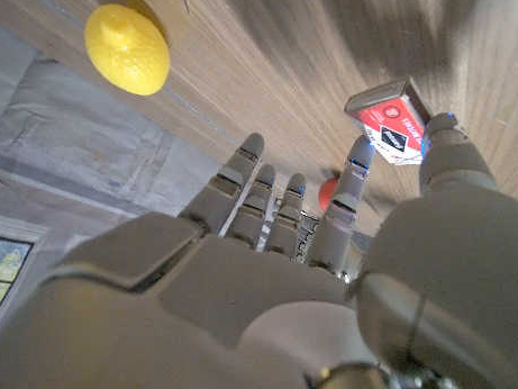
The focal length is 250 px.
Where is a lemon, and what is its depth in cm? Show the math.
Position in the image: (127, 50)
Edge pixels: (107, 79), (147, 18)
Apparent size = √((147 - 107)² + (79 - 18)²) = 73 px
True size ≈ 5.7 cm
Distance = focal length × true size / apparent size = 250 × 5.7 / 73 = 19.5 cm
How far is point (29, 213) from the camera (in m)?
0.448
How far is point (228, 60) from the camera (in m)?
0.221
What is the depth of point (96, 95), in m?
0.499
